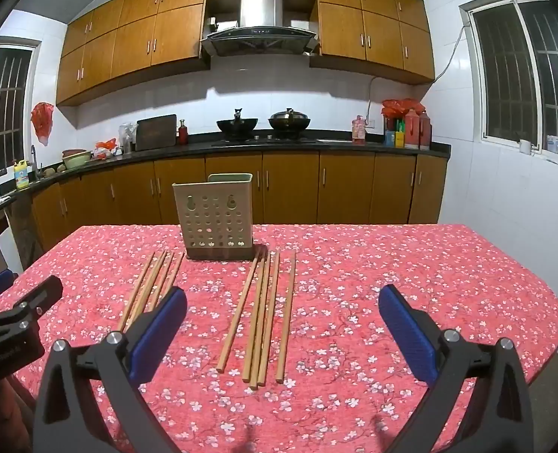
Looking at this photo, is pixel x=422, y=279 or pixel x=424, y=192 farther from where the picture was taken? Pixel x=424, y=192.
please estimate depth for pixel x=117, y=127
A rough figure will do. About 172 centimeters.
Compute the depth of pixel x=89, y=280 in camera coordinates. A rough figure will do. About 31 centimeters.
